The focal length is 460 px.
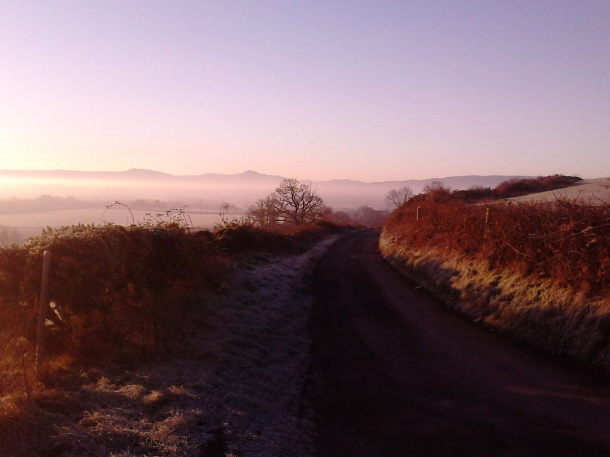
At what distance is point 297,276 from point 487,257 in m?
7.23

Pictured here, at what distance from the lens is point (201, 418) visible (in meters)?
5.70

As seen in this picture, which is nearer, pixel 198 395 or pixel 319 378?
pixel 198 395

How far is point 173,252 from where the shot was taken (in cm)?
1007

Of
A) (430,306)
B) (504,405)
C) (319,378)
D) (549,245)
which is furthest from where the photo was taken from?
(430,306)

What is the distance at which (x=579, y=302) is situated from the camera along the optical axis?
383 inches

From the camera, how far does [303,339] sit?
10.7m

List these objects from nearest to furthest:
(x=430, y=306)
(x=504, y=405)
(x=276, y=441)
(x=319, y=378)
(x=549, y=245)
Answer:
(x=276, y=441) → (x=504, y=405) → (x=319, y=378) → (x=549, y=245) → (x=430, y=306)

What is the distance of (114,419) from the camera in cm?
524

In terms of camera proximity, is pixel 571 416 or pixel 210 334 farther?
pixel 210 334

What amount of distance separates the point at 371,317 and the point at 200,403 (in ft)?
25.0

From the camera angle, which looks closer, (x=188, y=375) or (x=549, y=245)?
(x=188, y=375)

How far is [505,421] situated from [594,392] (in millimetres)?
2069

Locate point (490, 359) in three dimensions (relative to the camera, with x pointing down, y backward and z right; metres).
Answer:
(2.60, -9.16, 3.66)

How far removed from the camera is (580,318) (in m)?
9.40

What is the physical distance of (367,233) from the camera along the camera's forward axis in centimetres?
5573

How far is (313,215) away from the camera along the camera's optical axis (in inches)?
2829

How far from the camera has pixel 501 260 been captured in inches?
553

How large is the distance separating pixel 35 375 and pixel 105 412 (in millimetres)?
1425

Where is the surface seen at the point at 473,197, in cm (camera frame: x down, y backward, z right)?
(-285, -4350, 1572)

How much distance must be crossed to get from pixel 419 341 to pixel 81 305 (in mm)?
7122

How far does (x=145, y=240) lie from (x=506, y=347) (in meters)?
7.87

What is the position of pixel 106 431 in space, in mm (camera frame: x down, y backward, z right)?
(2216, -4988, -2166)
